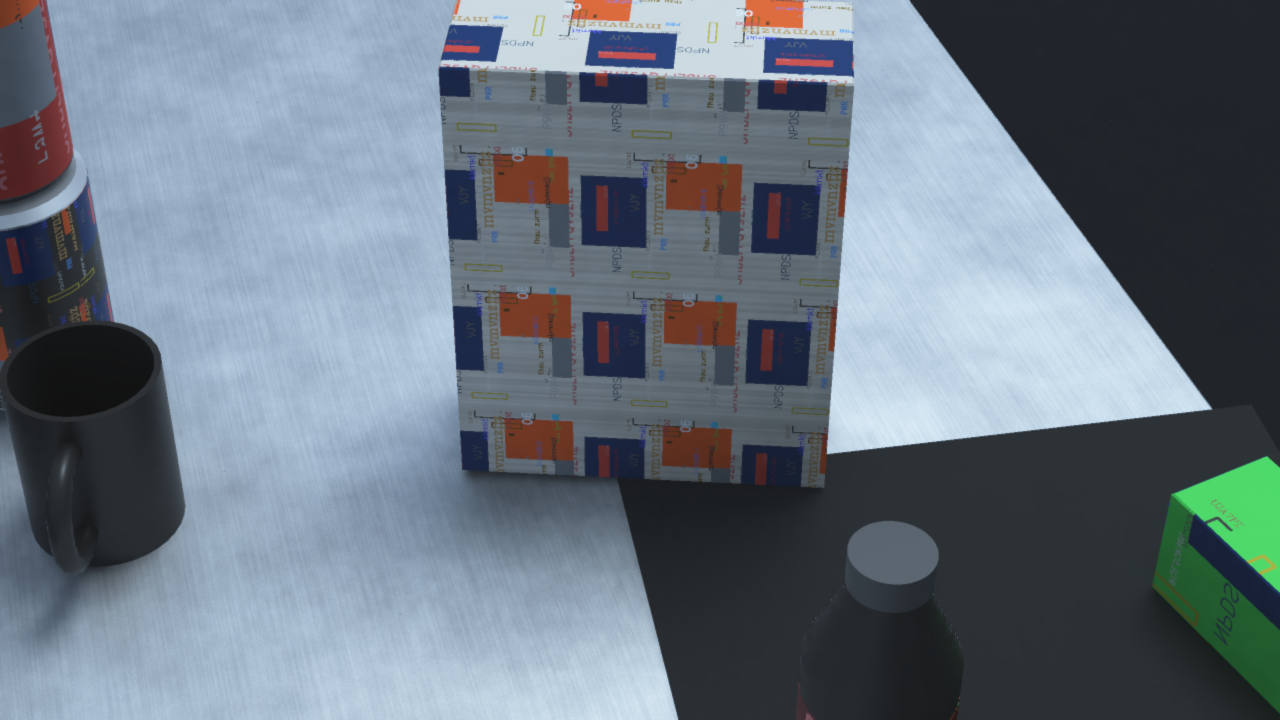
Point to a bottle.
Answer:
[883,636]

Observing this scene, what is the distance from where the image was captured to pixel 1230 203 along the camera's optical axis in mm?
2672

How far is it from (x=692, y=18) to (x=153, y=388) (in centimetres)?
26.7

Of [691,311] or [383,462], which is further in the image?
[383,462]

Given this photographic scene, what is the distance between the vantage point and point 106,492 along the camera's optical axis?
948mm

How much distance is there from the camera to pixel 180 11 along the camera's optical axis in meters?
1.328

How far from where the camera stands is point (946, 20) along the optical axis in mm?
2989

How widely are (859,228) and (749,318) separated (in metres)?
0.227

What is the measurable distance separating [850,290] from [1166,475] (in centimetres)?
18.9

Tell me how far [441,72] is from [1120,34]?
7.261 feet

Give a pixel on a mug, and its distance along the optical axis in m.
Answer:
[97,457], 0.935 m

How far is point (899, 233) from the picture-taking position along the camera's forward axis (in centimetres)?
116.1

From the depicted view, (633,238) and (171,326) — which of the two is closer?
(633,238)

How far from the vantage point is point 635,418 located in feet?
3.255

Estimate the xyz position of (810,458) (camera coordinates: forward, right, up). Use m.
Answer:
(1.000, 0.074, -0.043)

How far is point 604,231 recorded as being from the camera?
0.930 m

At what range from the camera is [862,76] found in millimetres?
1277

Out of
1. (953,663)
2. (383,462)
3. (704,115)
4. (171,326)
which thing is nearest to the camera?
(953,663)

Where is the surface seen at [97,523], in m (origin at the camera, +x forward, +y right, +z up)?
(0.957, -0.227, -0.068)
